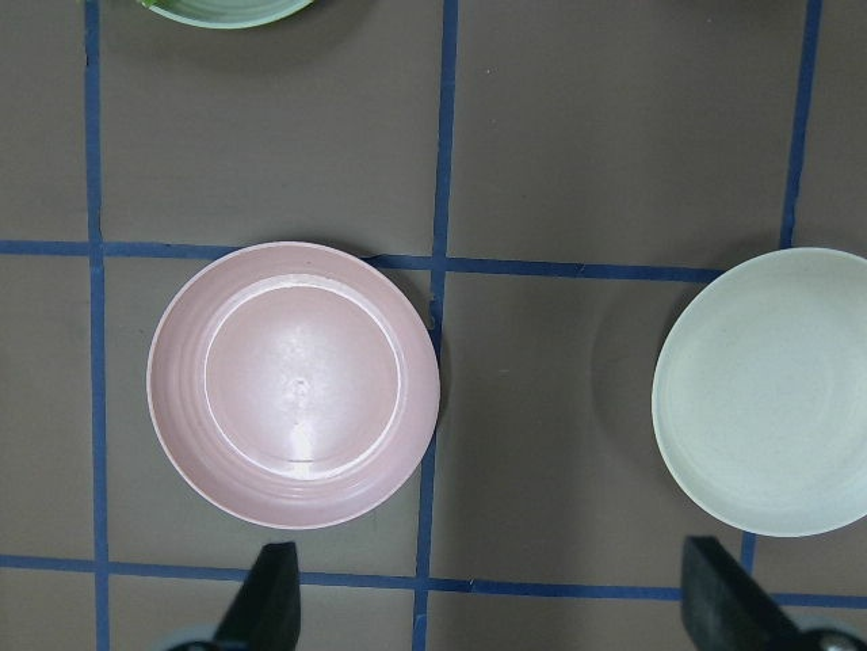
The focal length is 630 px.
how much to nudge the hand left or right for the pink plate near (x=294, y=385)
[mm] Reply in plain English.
About 119 mm to the left.
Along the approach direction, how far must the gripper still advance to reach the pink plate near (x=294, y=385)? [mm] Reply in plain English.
Still 298 mm.
